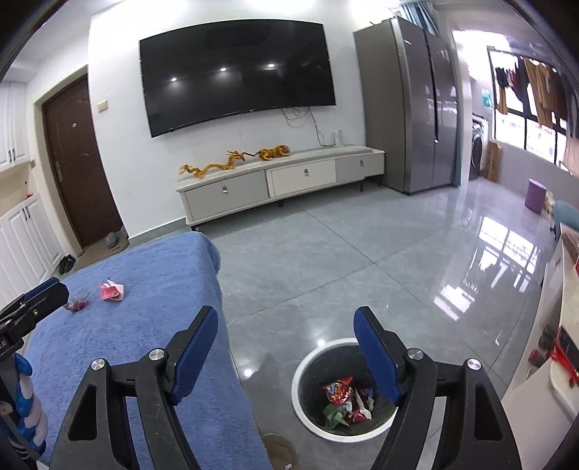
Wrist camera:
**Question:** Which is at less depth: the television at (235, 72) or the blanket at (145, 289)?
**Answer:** The blanket.

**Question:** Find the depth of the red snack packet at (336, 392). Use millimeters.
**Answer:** ~463 millimeters.

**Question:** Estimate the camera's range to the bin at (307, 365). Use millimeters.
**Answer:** ~441 millimeters.

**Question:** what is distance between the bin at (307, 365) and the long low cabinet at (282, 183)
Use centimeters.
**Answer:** ~142.3 centimeters.

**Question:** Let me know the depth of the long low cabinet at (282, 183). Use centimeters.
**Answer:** ~163.5 centimeters.

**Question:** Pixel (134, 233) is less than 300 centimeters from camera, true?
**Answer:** Yes.

